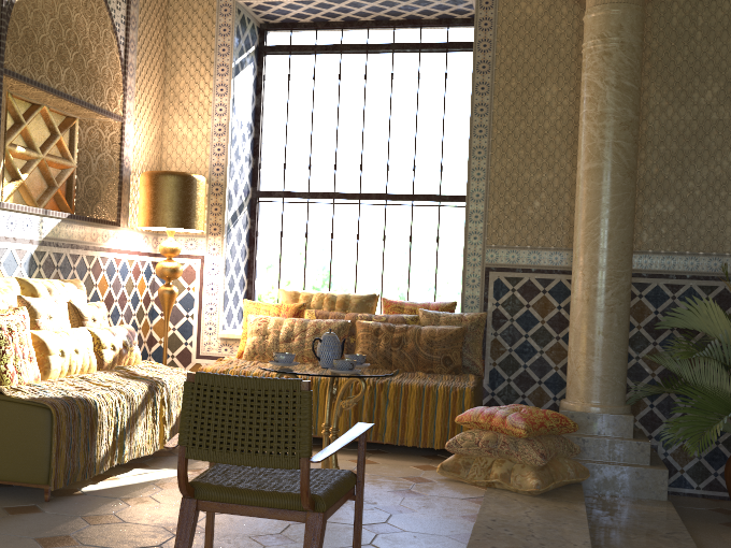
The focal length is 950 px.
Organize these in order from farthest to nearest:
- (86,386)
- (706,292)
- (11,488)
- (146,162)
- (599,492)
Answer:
(146,162) > (706,292) > (599,492) > (86,386) > (11,488)

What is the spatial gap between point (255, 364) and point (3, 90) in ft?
12.4

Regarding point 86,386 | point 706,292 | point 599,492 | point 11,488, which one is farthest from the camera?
point 706,292

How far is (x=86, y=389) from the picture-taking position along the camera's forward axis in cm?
730

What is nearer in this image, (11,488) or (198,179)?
(11,488)

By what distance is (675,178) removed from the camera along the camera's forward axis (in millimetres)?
10257

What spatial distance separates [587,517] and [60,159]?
6.07 metres

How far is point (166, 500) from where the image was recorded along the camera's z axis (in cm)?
695

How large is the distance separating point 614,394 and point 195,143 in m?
5.55

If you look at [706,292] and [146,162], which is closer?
[706,292]

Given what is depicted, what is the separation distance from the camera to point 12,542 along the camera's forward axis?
5.61 meters

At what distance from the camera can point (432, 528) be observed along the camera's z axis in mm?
6628

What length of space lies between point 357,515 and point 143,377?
150 inches

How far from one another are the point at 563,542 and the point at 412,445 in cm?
301

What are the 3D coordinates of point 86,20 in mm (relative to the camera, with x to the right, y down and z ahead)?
(-2798, -2541, 9426)

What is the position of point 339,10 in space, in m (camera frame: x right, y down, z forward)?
(-0.32, -3.17, 11.50)

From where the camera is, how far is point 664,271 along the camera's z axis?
1025cm

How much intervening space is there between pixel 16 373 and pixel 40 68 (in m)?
3.11

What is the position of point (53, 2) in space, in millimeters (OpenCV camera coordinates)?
(-2920, -2540, 8770)

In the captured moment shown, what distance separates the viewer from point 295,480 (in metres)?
4.80

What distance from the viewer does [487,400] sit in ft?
34.7

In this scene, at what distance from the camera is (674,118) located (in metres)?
10.3

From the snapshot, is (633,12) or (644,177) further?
(644,177)
